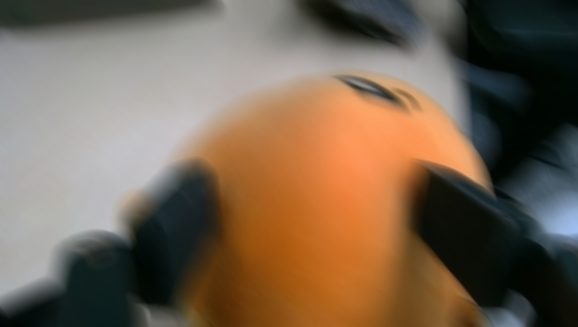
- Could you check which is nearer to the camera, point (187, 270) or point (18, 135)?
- point (187, 270)
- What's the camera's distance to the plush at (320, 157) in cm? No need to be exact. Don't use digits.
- eight centimetres
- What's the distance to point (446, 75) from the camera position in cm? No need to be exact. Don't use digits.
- thirty centimetres
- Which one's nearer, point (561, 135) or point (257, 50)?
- point (257, 50)
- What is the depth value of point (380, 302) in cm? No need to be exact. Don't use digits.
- eight centimetres
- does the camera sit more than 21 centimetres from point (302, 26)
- yes
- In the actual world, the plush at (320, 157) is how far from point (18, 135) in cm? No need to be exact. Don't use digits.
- twenty-two centimetres
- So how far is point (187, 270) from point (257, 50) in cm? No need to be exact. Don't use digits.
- twenty-four centimetres
